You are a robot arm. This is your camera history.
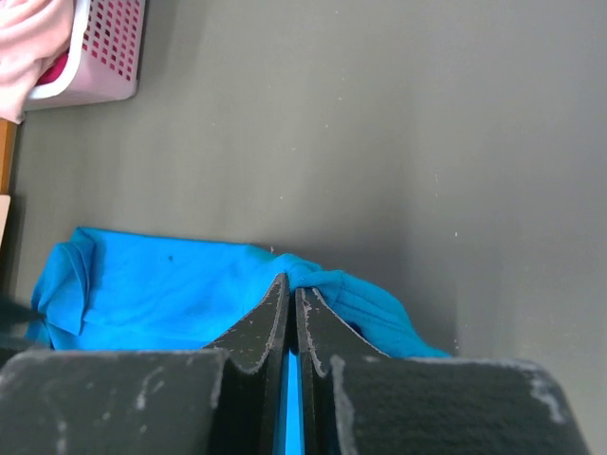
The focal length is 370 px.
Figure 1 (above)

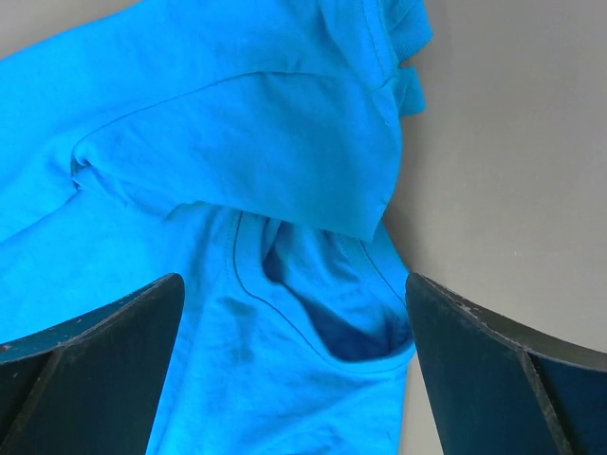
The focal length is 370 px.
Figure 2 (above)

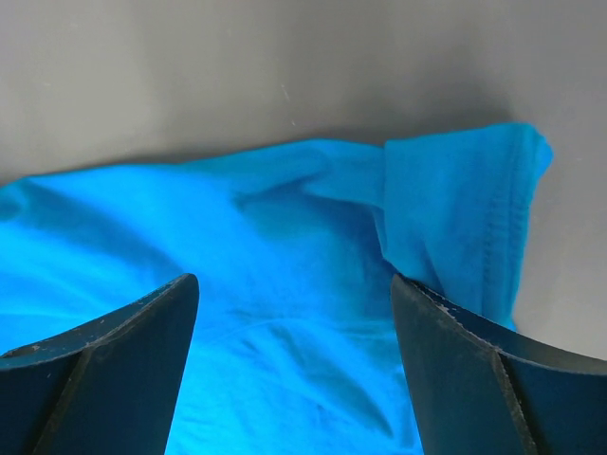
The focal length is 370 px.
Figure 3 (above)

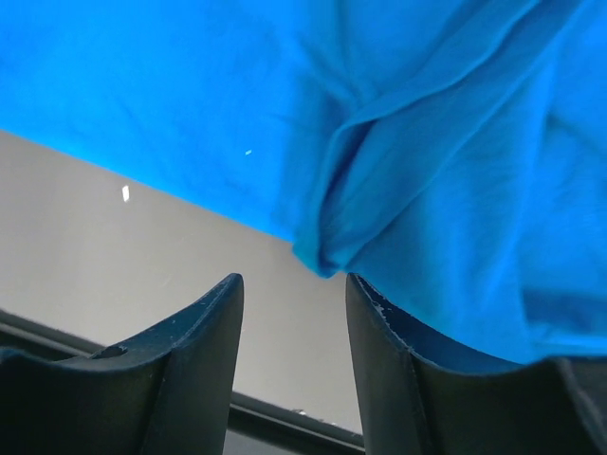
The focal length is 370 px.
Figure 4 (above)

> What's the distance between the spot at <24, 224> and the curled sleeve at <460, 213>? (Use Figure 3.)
23.3 cm
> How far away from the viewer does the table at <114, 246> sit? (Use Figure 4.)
20.3 cm
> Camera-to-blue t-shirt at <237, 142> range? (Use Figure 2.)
16.8 cm
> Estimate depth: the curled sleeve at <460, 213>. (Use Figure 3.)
13.6 cm
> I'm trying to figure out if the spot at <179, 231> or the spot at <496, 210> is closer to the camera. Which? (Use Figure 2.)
The spot at <496, 210>
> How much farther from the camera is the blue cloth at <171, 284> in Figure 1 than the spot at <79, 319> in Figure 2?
31.6 cm
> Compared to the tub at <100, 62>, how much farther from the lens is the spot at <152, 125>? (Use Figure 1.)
6.0 cm
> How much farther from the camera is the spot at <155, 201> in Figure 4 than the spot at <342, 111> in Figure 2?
2.8 cm
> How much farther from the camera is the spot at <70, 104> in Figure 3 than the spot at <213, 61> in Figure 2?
2.9 cm
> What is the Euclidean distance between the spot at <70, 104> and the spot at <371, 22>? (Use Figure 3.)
16.1 cm
